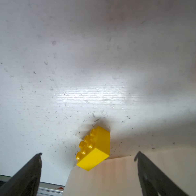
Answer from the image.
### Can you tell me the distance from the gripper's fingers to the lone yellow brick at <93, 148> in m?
0.029

